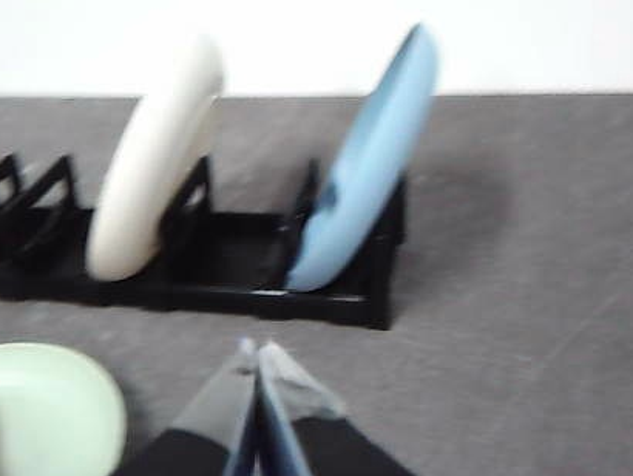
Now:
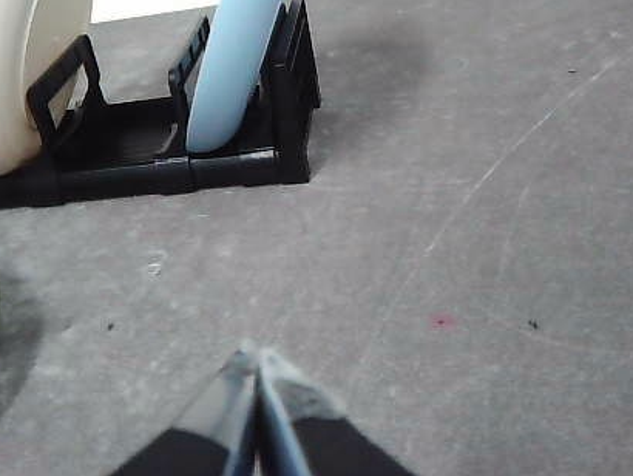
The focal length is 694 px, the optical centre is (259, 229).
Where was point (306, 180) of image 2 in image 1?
[387, 327]
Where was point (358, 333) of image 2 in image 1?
out of view
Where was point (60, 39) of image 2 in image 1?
[190, 167]
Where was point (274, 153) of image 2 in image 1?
[362, 300]
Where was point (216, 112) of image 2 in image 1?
[318, 269]
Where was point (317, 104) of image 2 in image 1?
[401, 240]
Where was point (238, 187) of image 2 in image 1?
[326, 323]
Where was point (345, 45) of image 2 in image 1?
[432, 171]
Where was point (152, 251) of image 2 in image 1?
hidden
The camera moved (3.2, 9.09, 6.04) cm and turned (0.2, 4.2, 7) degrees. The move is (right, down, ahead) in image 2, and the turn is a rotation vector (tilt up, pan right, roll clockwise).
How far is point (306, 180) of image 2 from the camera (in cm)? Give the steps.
Match in image 1: (387, 327)
Lens distortion: small
With the camera's turn undone = (387, 327) rotated by (-0.2, -4.2, -7) degrees = (346, 315)
Shift in y = 315 − 180 = 135 px
Pixels from centre = 315 − 229 = 86 px
Depth = (focal length × move down − pixels from centre × move ahead) ÷ shift = (694 × 9.09 − 86 × 6.04) ÷ 135 = (6308.46 − 519.44) ÷ 135 = 5789.02 ÷ 135 = 42.9 cm
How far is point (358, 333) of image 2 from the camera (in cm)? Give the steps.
Match in image 1: out of view, so can't triangulate
Depth by eye ≈ 30.8 cm
